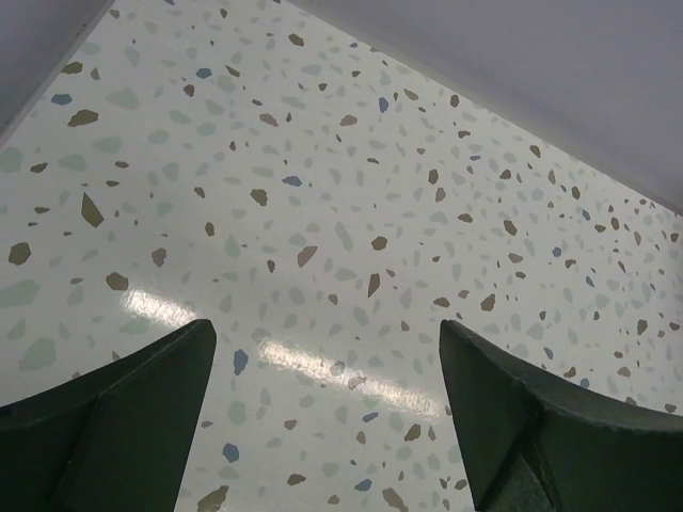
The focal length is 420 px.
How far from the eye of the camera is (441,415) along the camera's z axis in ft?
1.331

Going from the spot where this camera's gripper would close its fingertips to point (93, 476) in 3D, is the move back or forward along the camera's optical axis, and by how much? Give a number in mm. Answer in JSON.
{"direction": "back", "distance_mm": 72}

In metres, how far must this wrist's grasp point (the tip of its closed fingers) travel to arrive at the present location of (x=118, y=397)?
0.075

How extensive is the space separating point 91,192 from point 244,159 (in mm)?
139

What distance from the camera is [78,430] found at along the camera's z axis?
0.236ft

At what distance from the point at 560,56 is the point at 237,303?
45.7 centimetres

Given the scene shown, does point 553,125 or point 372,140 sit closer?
point 372,140

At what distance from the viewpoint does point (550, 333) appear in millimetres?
473

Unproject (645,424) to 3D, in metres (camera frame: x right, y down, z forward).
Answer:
(0.044, 0.024, 0.061)

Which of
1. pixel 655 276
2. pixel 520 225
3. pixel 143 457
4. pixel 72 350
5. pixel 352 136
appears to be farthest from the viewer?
pixel 655 276

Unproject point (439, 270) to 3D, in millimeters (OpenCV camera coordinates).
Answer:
(98, 12, 450)

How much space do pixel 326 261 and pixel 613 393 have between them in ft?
1.212

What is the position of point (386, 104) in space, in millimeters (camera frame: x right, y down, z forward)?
(45, -183, 489)

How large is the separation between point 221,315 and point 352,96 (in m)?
0.286

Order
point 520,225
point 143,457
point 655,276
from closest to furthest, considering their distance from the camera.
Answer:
point 143,457
point 520,225
point 655,276

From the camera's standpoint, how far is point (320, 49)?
0.480 m

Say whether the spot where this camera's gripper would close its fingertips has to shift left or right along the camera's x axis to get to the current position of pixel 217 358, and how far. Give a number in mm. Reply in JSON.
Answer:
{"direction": "left", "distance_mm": 104}

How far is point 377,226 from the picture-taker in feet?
1.443

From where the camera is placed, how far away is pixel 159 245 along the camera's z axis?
14.41 inches

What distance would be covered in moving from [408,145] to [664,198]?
414 mm

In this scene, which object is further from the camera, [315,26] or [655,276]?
[655,276]

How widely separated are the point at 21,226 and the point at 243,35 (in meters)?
0.291

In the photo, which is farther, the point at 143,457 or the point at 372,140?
the point at 372,140

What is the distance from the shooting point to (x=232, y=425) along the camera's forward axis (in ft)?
1.134

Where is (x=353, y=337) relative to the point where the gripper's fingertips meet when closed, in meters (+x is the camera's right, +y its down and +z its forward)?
(0.013, 0.050, 0.251)

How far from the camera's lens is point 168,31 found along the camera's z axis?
426 mm

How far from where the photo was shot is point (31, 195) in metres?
0.345
